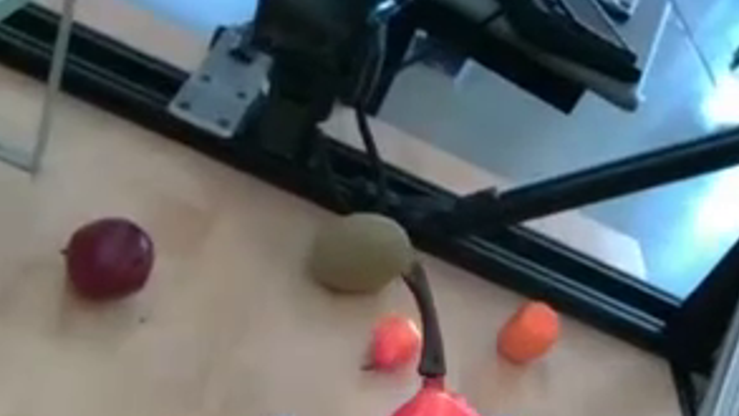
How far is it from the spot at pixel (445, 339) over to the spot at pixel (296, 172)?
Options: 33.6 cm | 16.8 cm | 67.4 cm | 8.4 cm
16.8 cm
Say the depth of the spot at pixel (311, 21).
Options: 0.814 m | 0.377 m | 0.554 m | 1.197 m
0.554 m
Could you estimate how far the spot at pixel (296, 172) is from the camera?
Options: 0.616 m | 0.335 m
0.616 m
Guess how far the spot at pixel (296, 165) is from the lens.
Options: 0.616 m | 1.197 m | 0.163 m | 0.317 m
0.616 m
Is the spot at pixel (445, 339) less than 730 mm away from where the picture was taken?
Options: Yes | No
Yes
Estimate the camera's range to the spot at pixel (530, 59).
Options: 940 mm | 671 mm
940 mm
